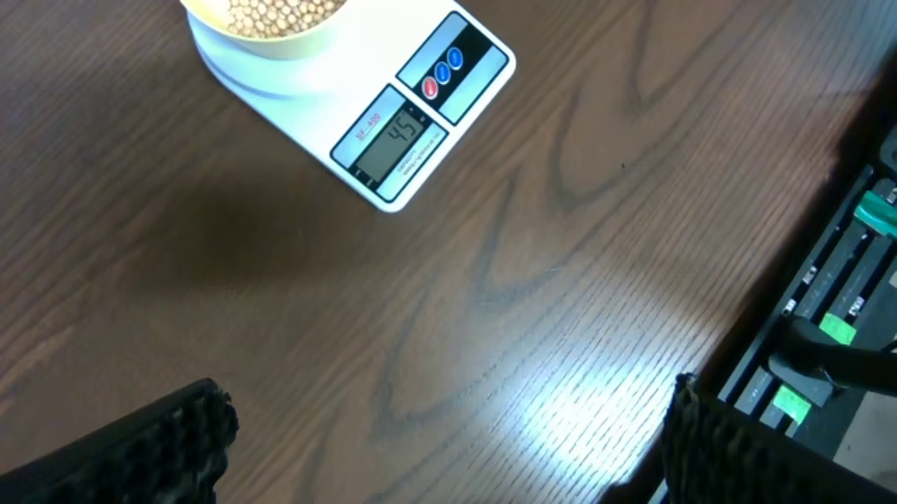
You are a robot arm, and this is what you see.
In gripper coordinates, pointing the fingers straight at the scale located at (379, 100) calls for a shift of 0.051 m to the left and 0.028 m up.
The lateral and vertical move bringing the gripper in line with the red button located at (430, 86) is 0.015 m to the left and 0.036 m up.
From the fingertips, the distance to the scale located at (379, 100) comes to 0.271 m.
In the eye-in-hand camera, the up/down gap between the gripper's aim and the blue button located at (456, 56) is 0.055 m up.
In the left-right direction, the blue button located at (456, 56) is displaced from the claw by 0.003 m to the right.
